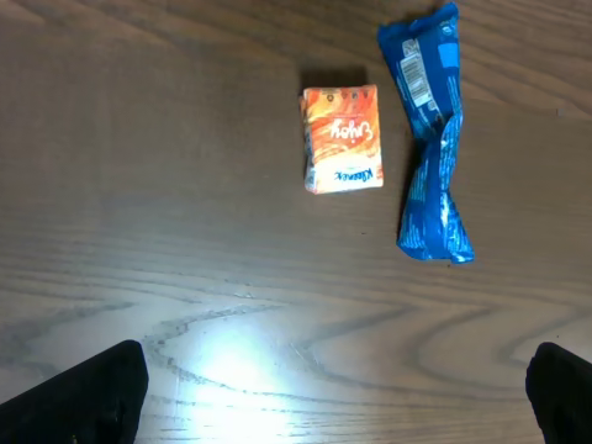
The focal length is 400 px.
Is the target, the barcode at pixel (x=412, y=68), left or right of where the fingers are?
Right
Looking through the wrist camera, do I go up or down to face the barcode at pixel (x=412, y=68) head-on?
Up
How much more must the gripper move forward for its fingers to be level with the barcode at pixel (x=412, y=68)? Use inches. No need to be exact.
Approximately 10 in
